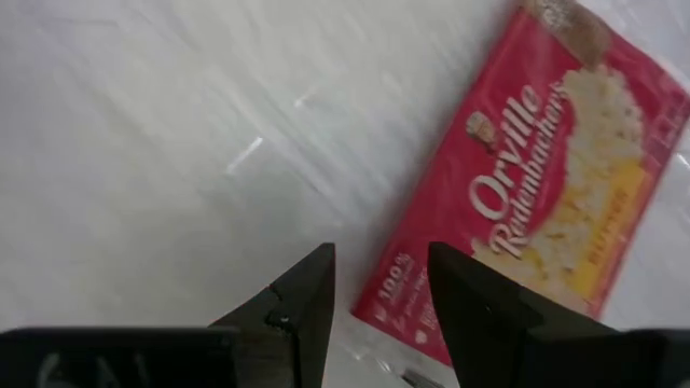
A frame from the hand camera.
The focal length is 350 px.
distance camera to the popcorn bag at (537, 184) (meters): 0.131
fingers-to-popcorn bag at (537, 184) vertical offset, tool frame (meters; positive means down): -0.014
